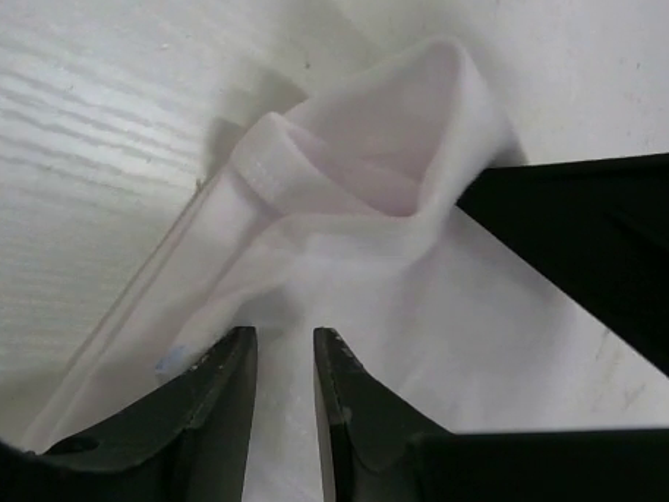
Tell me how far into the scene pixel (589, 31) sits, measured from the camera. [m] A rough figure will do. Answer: Approximately 0.30 m.
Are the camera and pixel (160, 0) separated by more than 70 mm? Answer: Yes.
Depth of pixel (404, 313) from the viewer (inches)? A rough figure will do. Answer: Pixel (404, 313) sits about 8 in away.
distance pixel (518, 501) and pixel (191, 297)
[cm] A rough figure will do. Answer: Around 12 cm.
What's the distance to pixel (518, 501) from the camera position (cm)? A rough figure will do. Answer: About 3 cm from the camera.
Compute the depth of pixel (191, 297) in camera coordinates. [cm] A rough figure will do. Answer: Depth: 14 cm.
